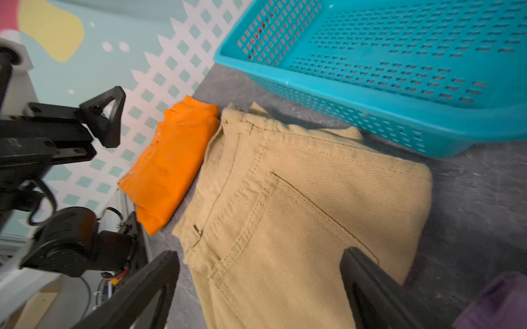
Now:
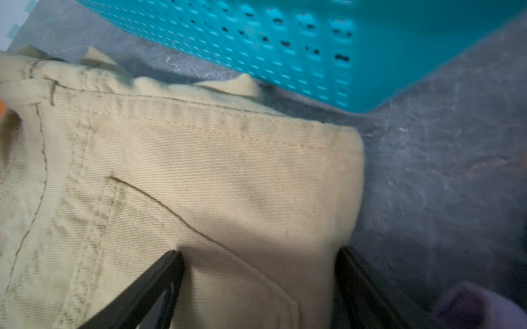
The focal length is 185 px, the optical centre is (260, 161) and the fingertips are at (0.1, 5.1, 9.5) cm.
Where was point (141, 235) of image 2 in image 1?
[284, 205]
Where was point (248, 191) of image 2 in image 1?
[353, 190]
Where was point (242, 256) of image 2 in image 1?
[343, 225]
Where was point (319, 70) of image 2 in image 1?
[403, 132]
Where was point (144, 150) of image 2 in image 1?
[294, 161]
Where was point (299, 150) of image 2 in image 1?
[387, 172]
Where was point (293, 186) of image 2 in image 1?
[381, 191]
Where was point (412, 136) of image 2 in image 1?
[484, 180]
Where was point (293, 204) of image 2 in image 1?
[380, 201]
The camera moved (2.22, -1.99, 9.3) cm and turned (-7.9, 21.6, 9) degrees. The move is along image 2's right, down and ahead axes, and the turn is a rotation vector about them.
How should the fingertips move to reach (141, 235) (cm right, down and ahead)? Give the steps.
Same point in image 1: (284, 205)
Lens distortion: small
With the camera's turn undone = (284, 205) rotated by (7.9, -21.6, -9) degrees = (218, 180)
Disparity in x = 218 − 141 = 77 px
Pixels from centre = 218 − 260 = -42 px
Depth = (focal length × move right − pixels from centre × move ahead) / disparity = (185 × 2.22 − (-42) × 9.3) / 77 = (410.7 − (-390.6)) / 77 = 801.3 / 77 = 10.4 cm
Right of the camera ≈ -6.7 cm
Down from the camera ≈ 3.9 cm
From the fingertips = (right, down, depth) − fingertips = (-6.7, 3.9, 10.4) − (0.1, 5.1, 9.5) = (-6.8, -1.2, 0.9) cm
Would closing now pinch that exact spot? no
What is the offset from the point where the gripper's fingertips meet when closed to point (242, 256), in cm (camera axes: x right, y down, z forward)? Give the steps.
Same point in image 1: (343, 225)
Lens distortion: small
With the camera's turn undone = (343, 225) rotated by (7.9, -21.6, -9) degrees = (273, 186)
Disparity in y = 186 − 256 = -70 px
Pixels from centre = 186 − 161 = 25 px
Depth = (focal length × move down − pixels from centre × move ahead) / disparity = (185 × (-1.99) − 25 × 9.3) / (-70) = (-368.15 − 232.5) / (-70) = -600.65 / (-70) = 8.6 cm
Right of the camera ≈ -0.8 cm
Down from the camera ≈ 4.1 cm
From the fingertips = (right, down, depth) − fingertips = (-0.8, 4.1, 8.6) − (0.1, 5.1, 9.5) = (-0.9, -1.0, -0.9) cm
Would closing now pinch that exact spot? maybe
